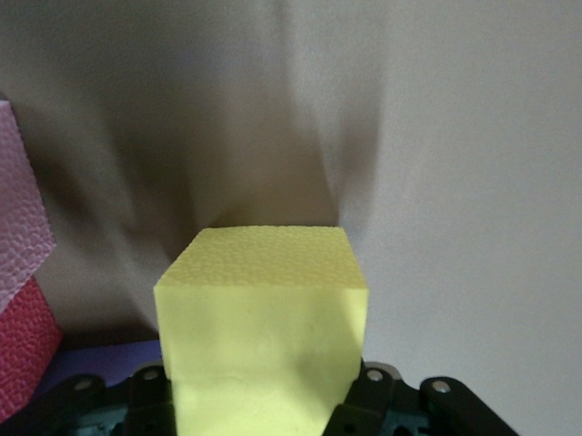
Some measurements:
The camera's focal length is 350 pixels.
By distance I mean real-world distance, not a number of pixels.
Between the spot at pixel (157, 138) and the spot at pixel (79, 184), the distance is 4 centimeters.
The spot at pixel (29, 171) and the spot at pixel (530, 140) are 20 centimeters apart.
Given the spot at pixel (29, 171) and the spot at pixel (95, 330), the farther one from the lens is the spot at pixel (95, 330).
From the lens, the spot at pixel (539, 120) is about 14 centimeters away.
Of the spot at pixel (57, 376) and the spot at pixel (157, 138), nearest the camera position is the spot at pixel (157, 138).
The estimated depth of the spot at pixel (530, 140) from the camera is 14 centimeters.
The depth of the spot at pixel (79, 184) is 13 centimeters.
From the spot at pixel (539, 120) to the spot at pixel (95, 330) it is 22 centimeters.
